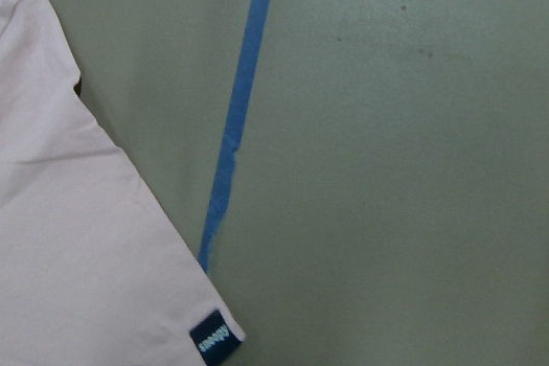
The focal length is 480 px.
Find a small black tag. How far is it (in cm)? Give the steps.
Position in the image: (214, 341)
Edges: (199, 350), (229, 329)
Size in pixels = √((229 − 199)² + (350 − 329)²) = 37 px
Real size ≈ 1.8 cm
Distance from the camera = focal length × real size / size in pixels = 480 × 1.8 / 37 = 23.4 cm
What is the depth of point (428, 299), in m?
0.233
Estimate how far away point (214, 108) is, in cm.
25.8
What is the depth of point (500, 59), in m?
0.249
